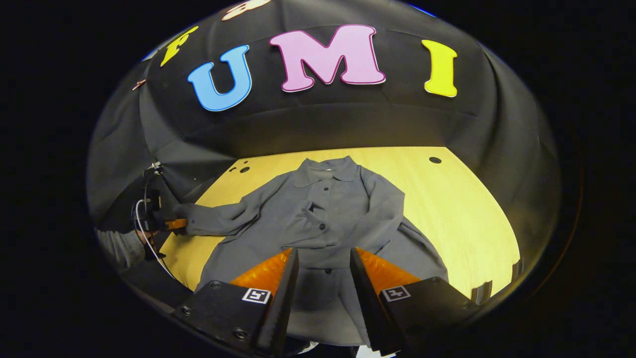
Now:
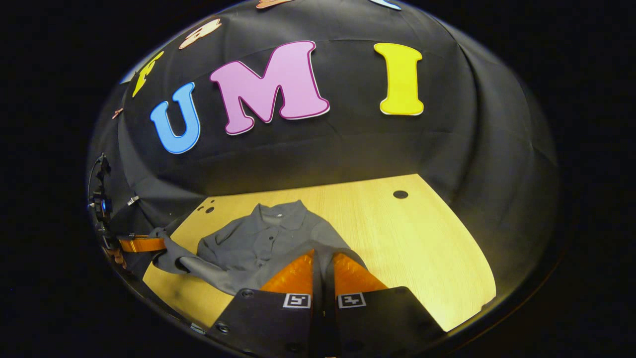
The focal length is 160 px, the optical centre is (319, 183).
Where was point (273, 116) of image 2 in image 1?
[334, 79]
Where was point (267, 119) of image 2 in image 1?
[328, 81]
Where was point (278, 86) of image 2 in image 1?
[342, 56]
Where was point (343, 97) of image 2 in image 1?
[395, 74]
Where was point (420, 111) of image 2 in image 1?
[454, 95]
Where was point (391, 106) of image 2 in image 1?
[433, 87]
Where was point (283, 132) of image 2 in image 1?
[341, 93]
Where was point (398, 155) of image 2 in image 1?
[433, 128]
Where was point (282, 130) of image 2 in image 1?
[341, 91]
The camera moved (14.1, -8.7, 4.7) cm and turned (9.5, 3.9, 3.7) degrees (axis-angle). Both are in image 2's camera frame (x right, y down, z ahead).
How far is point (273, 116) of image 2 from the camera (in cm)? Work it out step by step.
In image 1: (334, 79)
Lens distortion: too large to triangulate
Estimated depth ≈ 45.3 cm
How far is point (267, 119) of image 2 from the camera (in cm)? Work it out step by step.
In image 1: (328, 81)
Lens distortion: too large to triangulate
Estimated depth ≈ 45.8 cm
